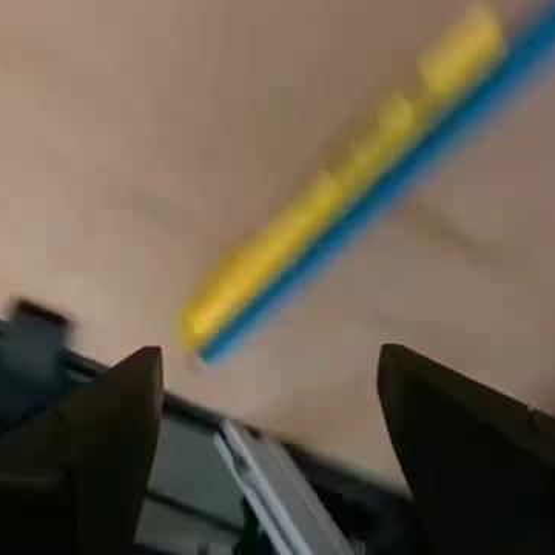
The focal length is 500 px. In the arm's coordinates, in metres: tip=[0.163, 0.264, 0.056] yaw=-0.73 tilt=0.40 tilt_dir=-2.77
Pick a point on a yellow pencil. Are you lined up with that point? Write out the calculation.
Yellow pencil: at (344, 196)
Going straight down, the gripper lands at: (294, 202)
Offset right in the picture ≈ 0.015 m
Offset up in the picture ≈ 0.004 m
Picture right, in the arm's axes = (cos(yaw), sin(yaw)) = (cos(-0.73), sin(-0.73)) = (0.745, -0.667)
Picture up, in the arm's axes = (-sin(yaw), cos(yaw)) = (0.667, 0.745)
Move = offset right × picture right + offset up × picture up = 0.015 × (0.745, -0.667) + 0.004 × (0.667, 0.745) = (0.014, -0.007) m
Target = tip + move = (0.163, 0.264) + (0.014, -0.007) = (0.177, 0.257) m
Distance to move = √(0.014² + (-0.007)²) = 0.016 m
Lined up (within 0.02 m)? 0.016 < 0.02, so yes
